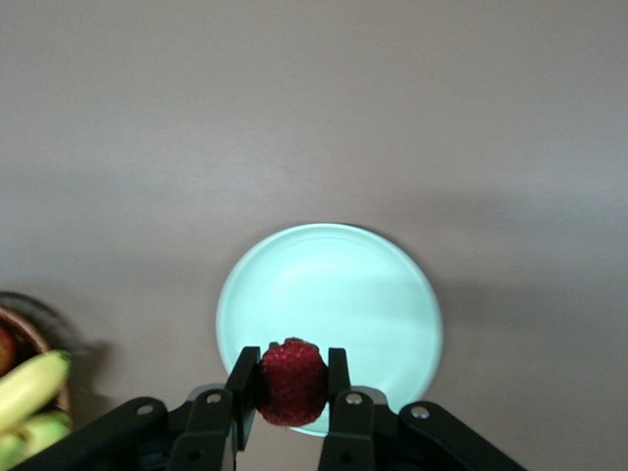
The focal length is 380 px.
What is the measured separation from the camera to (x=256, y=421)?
38.7cm

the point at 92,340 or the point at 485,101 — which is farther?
the point at 92,340

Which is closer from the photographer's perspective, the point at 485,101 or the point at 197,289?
the point at 485,101

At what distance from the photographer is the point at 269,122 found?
1.150 feet

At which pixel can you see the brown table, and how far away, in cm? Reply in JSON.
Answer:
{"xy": [314, 118], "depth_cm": 34.6}

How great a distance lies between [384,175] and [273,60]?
0.476 ft

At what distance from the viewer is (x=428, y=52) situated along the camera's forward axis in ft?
1.076

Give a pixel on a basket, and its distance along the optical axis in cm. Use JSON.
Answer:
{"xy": [29, 335], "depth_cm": 36.6}

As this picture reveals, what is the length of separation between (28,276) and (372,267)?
0.358 metres

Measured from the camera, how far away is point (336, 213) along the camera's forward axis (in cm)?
35.3

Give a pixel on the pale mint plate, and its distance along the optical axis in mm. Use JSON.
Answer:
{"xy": [334, 295], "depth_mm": 357}

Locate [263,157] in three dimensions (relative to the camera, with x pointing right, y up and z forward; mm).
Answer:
(-50, 77, 355)

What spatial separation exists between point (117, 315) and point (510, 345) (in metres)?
0.388

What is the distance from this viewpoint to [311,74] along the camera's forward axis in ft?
1.120

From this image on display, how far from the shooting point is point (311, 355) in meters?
0.145

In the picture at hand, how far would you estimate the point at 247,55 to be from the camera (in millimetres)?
346

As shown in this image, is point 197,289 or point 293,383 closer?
point 293,383

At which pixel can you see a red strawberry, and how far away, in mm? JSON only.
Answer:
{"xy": [292, 381], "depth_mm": 138}

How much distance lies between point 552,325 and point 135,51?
0.463 metres

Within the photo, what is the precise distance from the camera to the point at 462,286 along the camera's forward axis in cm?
34.8

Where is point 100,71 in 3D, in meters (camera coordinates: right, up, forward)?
(-0.209, 0.163, 0.363)
